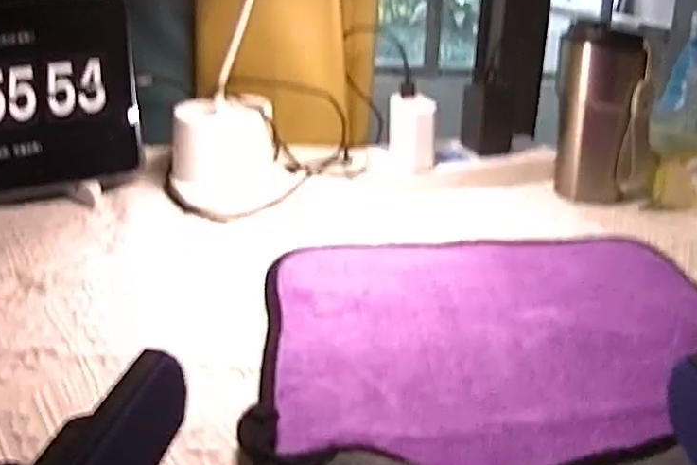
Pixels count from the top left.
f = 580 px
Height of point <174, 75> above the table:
8 cm
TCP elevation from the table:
12 cm
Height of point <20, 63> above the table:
12 cm
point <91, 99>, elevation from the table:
8 cm
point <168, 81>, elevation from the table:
8 cm
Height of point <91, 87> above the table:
9 cm
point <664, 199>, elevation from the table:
0 cm
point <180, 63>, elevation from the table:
9 cm
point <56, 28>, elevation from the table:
14 cm
